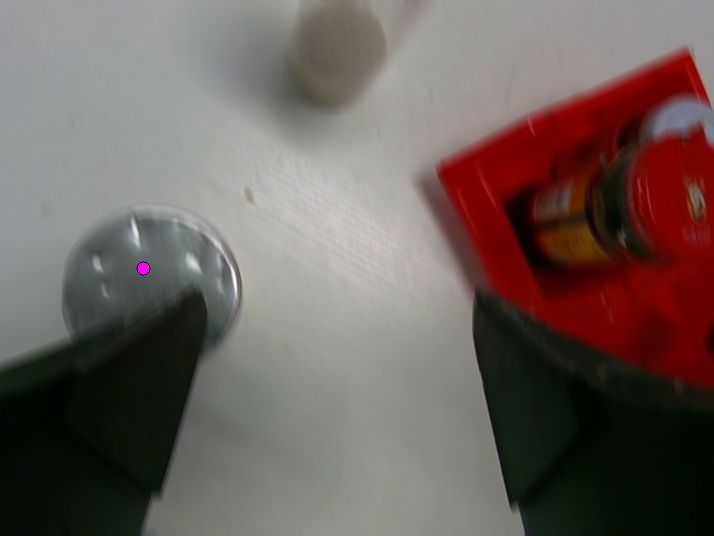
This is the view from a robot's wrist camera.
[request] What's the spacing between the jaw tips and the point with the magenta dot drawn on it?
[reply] 66 mm
